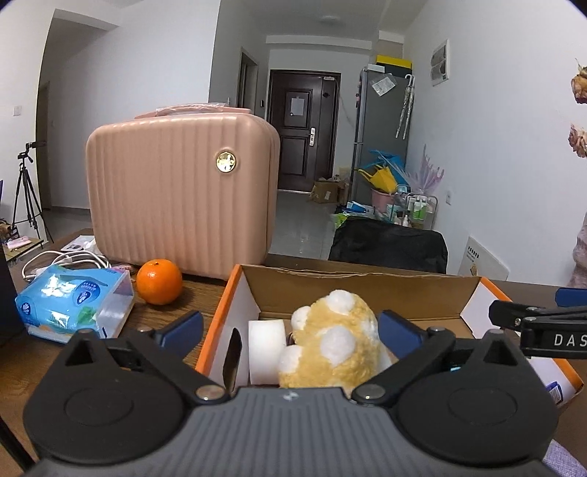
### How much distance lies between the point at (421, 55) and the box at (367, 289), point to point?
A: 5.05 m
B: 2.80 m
B

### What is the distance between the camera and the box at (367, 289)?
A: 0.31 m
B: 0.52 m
A

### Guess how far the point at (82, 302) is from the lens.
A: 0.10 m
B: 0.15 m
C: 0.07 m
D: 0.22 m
D

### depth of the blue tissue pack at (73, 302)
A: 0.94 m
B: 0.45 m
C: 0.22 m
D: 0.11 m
C

